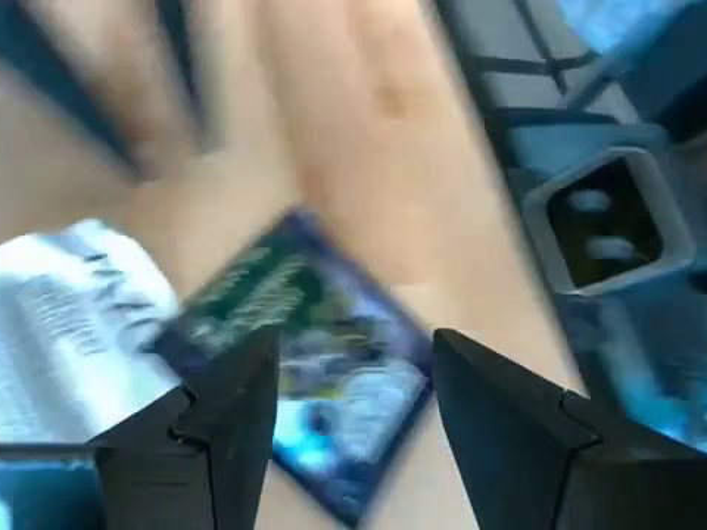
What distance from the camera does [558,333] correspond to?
188mm

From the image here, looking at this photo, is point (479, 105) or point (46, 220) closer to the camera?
point (46, 220)

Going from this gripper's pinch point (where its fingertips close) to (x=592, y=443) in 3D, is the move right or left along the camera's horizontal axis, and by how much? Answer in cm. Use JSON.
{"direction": "right", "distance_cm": 2.7}

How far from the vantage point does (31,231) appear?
11.9cm

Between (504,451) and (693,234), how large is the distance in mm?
118

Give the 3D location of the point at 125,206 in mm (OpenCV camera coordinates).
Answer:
(-65, -17, 132)

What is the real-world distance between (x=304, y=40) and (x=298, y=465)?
155 mm

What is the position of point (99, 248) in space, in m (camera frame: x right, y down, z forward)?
(-0.069, -0.005, 0.125)

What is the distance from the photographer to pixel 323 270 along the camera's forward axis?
15.0 centimetres

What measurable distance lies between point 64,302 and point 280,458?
69mm

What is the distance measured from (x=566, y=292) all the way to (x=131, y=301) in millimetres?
153

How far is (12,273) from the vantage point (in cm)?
11.3

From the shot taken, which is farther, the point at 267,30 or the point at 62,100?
the point at 267,30

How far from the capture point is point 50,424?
0.105m

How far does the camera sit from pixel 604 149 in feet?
0.566

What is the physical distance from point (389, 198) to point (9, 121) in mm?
121

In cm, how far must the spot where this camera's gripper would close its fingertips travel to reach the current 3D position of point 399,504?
5.5

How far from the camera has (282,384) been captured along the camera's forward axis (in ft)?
0.428

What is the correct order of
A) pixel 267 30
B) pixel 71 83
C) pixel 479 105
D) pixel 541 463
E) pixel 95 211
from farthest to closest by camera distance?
pixel 479 105, pixel 267 30, pixel 95 211, pixel 71 83, pixel 541 463

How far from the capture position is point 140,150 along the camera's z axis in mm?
140

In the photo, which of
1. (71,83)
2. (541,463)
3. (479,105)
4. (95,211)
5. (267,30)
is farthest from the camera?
(479,105)

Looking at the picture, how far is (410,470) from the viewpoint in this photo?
0.459ft

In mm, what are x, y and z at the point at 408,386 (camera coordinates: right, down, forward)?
(17, 38, 148)

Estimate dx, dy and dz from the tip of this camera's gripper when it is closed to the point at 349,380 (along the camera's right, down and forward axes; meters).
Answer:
(-0.004, 0.014, 0.030)

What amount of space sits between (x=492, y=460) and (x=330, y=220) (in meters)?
0.099

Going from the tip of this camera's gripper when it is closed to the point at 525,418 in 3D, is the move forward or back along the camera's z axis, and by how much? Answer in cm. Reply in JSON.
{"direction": "back", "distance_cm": 3.9}
